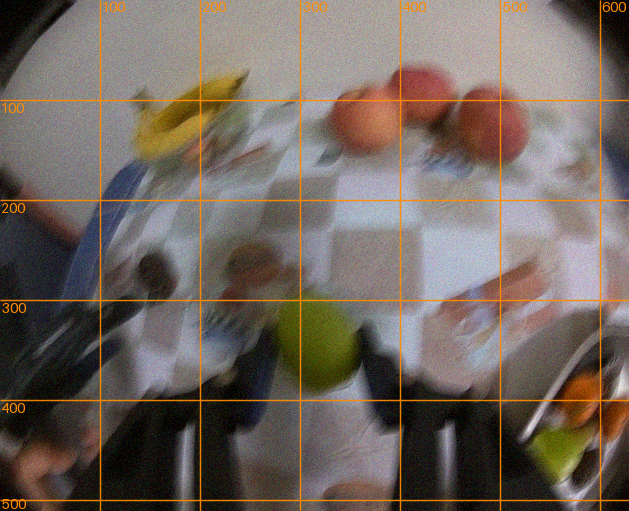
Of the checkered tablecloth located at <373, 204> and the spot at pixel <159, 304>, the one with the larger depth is the spot at pixel <159, 304>.
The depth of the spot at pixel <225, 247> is 0.214 m.
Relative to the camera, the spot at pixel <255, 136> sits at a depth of 0.290 m.
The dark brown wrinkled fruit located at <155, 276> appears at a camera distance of 0.203 m.
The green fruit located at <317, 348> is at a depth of 0.099 m.
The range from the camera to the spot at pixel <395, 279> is 0.159 m.
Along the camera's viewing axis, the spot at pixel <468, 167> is 0.177 m out.
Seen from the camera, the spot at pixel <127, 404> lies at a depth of 0.178 m.
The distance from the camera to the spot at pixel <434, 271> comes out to 0.152 m.
